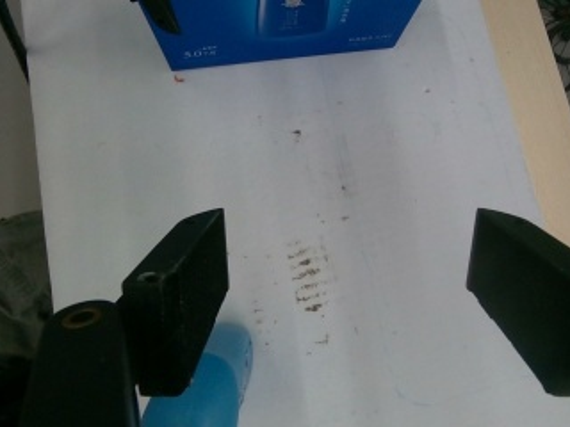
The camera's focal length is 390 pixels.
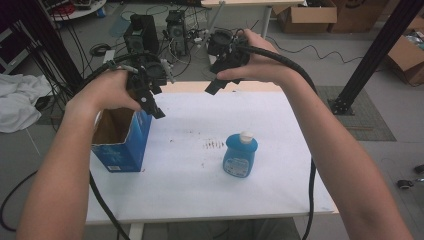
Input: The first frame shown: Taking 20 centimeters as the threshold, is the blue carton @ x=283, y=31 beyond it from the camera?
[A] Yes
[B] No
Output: A
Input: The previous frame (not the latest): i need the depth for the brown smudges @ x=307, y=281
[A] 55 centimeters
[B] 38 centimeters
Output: B
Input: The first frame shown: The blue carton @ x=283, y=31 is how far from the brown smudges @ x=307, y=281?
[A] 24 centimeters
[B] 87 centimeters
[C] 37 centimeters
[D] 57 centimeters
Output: A
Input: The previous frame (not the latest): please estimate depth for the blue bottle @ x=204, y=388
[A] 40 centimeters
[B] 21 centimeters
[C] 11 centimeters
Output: B
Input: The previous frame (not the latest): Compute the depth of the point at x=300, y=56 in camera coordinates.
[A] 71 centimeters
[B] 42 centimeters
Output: B
